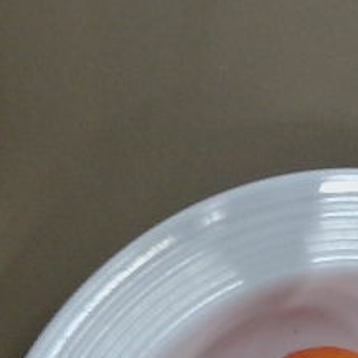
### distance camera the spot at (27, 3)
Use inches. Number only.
9.9

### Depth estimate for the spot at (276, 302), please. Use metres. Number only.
0.231

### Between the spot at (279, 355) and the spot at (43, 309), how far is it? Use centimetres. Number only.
7.7

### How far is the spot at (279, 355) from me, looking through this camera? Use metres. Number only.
0.240

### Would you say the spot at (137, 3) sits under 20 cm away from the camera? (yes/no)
no

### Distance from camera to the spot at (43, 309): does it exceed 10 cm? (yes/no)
yes

